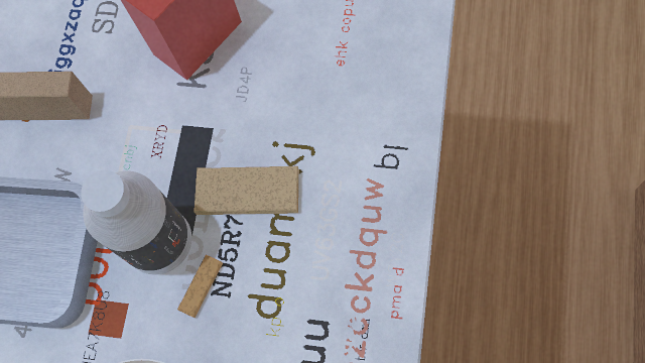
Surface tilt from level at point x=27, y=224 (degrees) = 0
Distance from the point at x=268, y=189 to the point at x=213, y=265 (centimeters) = 7.8
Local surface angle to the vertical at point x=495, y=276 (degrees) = 90
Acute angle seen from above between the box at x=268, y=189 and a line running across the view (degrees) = 1
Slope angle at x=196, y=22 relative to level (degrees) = 90
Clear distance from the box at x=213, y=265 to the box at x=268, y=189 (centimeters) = 3.6
